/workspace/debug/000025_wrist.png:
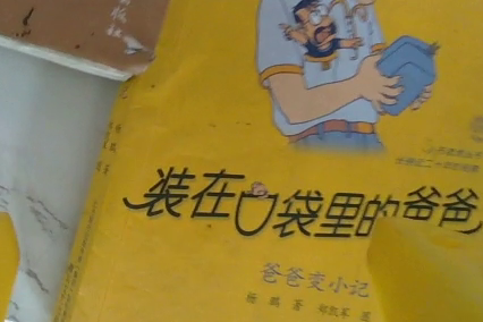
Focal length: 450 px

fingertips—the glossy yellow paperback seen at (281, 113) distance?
about 57 millimeters
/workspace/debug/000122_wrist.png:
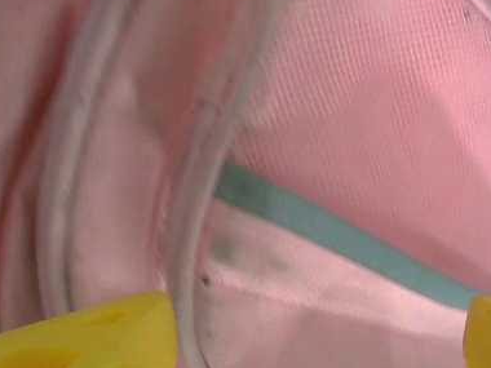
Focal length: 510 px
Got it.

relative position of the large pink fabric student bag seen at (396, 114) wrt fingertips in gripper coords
23 millimeters right, 8 millimeters up, 78 millimeters forward
